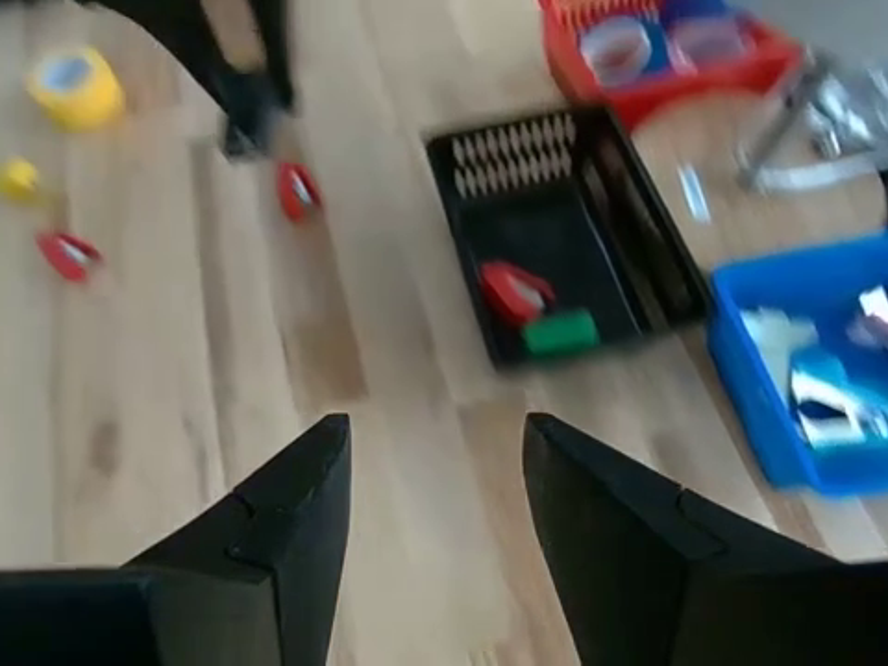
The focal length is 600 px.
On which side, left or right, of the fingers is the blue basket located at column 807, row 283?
right
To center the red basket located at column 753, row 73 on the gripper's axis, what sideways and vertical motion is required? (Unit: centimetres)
right 21.3 cm, up 7.7 cm
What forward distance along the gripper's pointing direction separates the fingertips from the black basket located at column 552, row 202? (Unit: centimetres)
approx. 29.2 cm
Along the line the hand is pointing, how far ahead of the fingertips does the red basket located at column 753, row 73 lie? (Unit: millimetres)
approx. 301 mm
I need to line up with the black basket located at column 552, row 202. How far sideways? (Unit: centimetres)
right 9.3 cm
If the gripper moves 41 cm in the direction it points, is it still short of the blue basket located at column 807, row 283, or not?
no
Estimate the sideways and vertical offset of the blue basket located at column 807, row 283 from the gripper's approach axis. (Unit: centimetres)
right 20.6 cm, down 2.9 cm
